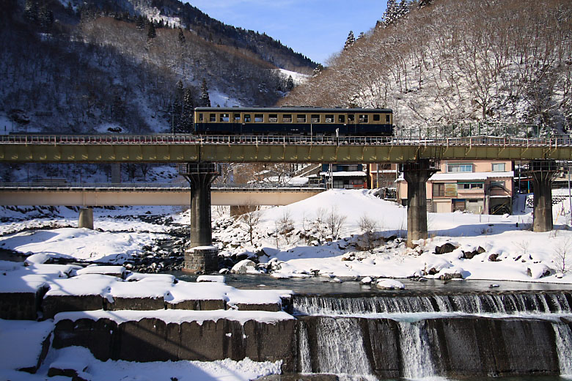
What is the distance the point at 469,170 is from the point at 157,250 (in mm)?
43552

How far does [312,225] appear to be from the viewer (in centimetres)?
5003

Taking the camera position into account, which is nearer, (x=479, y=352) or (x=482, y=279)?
(x=479, y=352)

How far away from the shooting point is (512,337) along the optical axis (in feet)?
78.9

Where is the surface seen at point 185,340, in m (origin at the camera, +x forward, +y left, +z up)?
(22.77, 5.01, -7.50)

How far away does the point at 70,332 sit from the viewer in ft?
74.1

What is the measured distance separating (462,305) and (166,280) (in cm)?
1767

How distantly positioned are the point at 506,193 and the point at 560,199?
7198 mm

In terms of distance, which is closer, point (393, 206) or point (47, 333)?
point (47, 333)

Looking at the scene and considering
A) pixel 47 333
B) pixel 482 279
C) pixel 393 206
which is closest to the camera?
pixel 47 333

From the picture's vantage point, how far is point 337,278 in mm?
35781

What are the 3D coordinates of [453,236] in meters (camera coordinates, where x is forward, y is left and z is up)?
(44.72, -16.46, -4.50)

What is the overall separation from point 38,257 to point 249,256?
1790 cm

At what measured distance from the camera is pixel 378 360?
76.0 feet

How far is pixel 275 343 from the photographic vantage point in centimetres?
2300

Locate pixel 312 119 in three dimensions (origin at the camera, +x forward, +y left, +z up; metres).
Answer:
(55.62, -3.27, 8.65)

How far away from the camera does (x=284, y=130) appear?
177 ft

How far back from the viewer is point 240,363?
73.6 ft

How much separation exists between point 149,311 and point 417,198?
28.4 m

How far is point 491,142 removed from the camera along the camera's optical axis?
44.7 metres

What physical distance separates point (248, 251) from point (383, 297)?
20.2 meters

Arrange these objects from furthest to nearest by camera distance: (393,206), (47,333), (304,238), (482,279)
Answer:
1. (393,206)
2. (304,238)
3. (482,279)
4. (47,333)

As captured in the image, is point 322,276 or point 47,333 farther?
point 322,276
